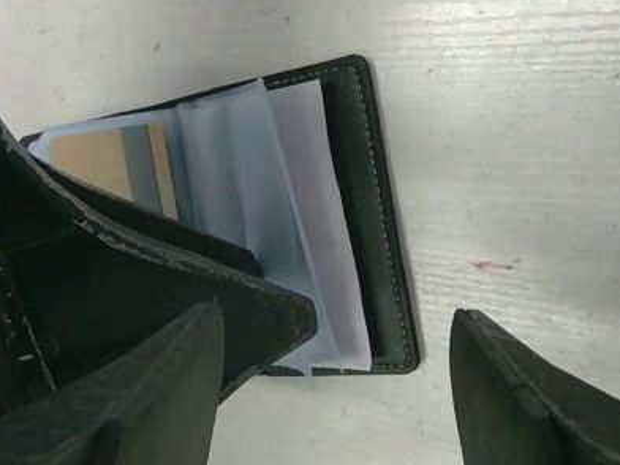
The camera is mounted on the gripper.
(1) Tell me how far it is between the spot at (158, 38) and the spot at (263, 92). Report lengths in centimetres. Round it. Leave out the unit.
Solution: 5
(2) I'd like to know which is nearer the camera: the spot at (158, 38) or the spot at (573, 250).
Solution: spot at (573, 250)
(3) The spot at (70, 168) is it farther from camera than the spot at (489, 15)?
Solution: yes
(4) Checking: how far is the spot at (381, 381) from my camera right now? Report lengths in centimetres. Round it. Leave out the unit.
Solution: 24
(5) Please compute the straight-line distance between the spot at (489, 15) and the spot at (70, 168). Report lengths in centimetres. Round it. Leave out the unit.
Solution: 16
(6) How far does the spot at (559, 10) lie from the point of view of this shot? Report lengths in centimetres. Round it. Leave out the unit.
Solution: 19
